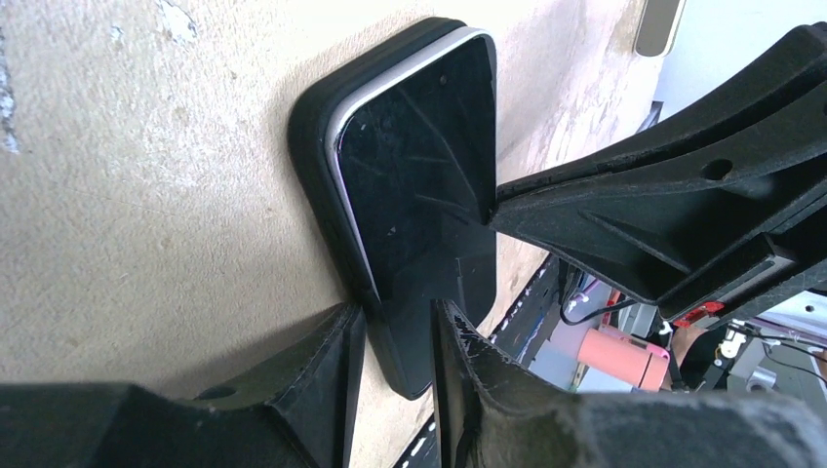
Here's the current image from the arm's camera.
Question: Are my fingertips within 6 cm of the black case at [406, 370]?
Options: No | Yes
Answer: Yes

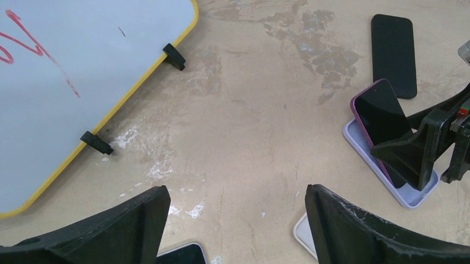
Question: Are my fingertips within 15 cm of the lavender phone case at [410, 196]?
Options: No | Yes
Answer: No

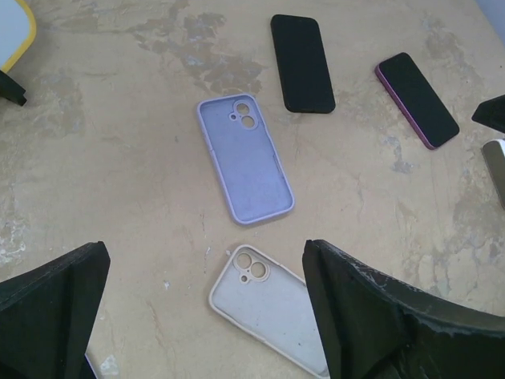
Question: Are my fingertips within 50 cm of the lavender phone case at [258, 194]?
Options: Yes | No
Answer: Yes

